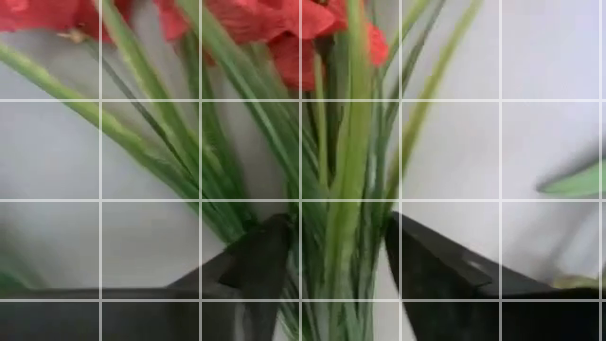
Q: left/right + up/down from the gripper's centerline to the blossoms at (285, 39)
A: Left: 0.016 m, up: 0.062 m.
